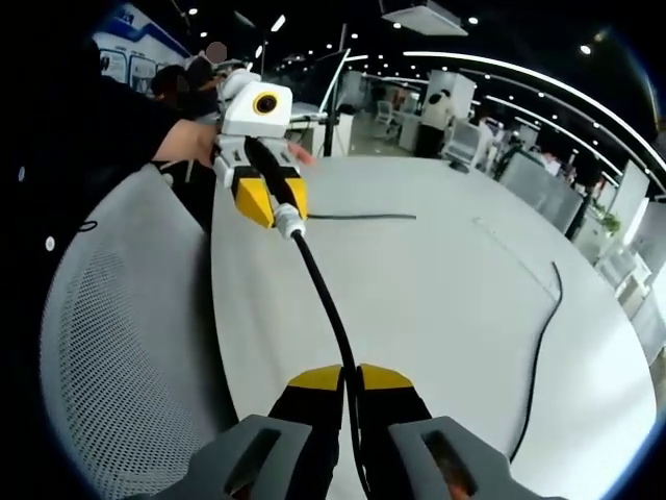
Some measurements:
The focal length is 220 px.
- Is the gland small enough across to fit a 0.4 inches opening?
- no
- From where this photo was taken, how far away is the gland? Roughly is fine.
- around 6 inches
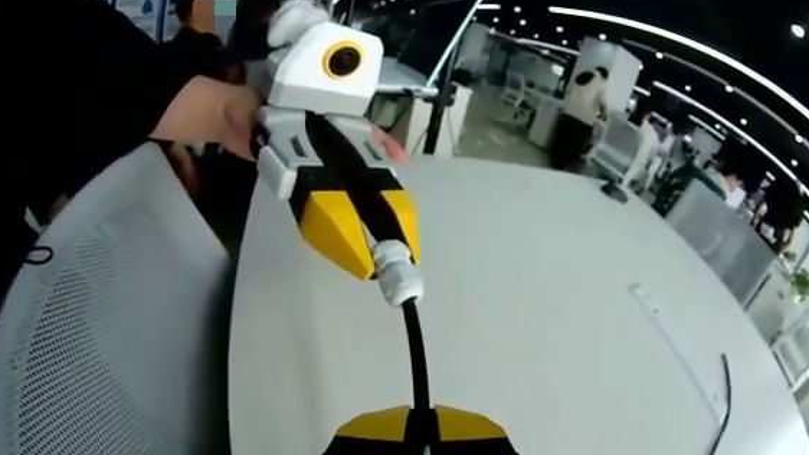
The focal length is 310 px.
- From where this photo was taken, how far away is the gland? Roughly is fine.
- around 5 inches
